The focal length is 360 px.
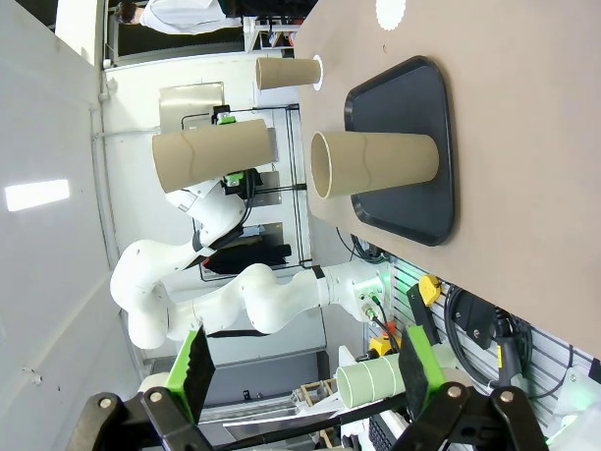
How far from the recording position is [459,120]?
39.3 cm

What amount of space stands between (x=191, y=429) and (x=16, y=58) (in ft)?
10.14

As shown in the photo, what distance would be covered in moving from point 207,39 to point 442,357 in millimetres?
4728

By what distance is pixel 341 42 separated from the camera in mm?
700

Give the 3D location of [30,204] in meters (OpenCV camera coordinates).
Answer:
(-2.080, -0.177, 2.195)

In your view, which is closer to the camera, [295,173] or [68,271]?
[68,271]

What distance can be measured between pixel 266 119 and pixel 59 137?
7.869 ft

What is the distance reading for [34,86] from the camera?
2226 millimetres

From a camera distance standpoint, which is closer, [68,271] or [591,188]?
[591,188]

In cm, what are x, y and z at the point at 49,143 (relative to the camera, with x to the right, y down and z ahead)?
(-222.2, -74.2, 255.7)

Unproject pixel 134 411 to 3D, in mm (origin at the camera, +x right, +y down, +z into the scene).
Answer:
(-52, 58, 93)

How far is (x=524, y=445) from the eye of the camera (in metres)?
0.07

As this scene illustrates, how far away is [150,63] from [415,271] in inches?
173.14

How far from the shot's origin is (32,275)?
210.5 cm

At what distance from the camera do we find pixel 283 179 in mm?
4243

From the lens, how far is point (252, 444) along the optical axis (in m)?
0.56

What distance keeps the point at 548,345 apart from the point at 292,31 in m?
3.42

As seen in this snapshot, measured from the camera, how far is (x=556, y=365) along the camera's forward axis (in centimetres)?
40.6

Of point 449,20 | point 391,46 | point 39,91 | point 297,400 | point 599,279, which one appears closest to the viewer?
point 599,279

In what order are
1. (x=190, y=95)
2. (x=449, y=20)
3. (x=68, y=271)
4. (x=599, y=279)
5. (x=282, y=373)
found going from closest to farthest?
(x=599, y=279)
(x=449, y=20)
(x=68, y=271)
(x=190, y=95)
(x=282, y=373)

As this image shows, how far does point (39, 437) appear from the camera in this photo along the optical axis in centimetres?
156.9

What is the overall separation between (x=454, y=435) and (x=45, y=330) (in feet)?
9.66
